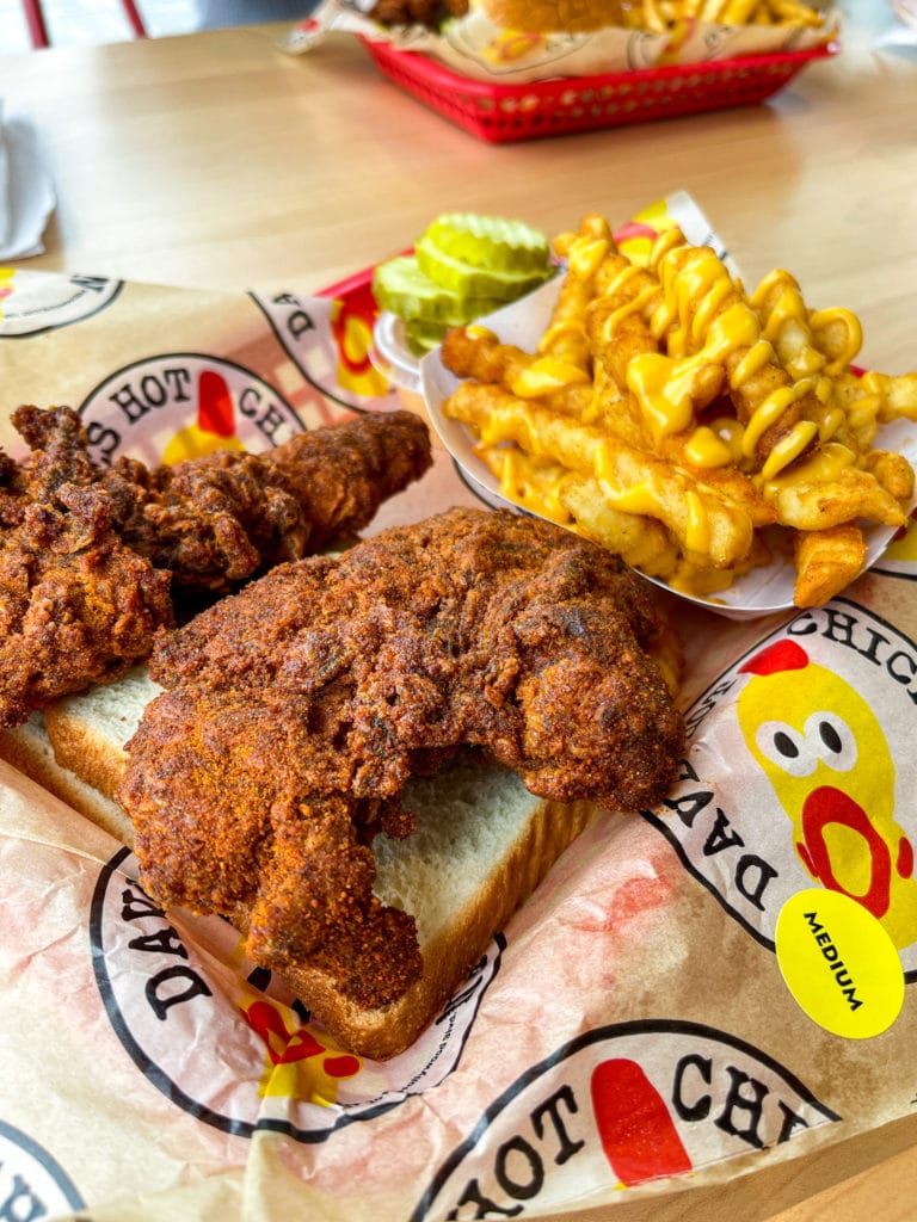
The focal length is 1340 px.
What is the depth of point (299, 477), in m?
0.364
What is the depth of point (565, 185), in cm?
64.1
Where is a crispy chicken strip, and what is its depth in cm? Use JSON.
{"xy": [385, 715], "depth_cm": 29.2}
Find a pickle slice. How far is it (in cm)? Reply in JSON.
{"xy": [474, 273], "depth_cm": 47.3}
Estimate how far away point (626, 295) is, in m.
0.384
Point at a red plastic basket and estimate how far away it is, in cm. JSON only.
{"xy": [590, 91], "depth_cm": 64.2}
